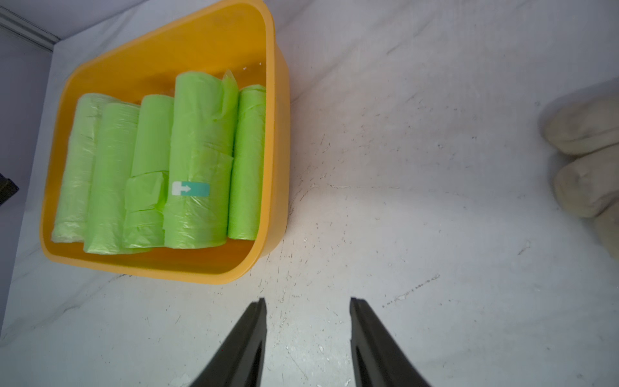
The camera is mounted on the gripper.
Judging by eye, the table located at (435, 218) is 18.9 cm from the camera.
distance from the spot at (327, 176) to the table located at (435, 218) is roughly 10.5 cm
Measured from the camera, the spot at (493, 150) is 18.1 cm away.
The image puts the spot at (395, 257) at a depth of 19.7 cm.
The segment joining the spot at (493, 150) and the spot at (492, 116) has a length of 2.8 cm.
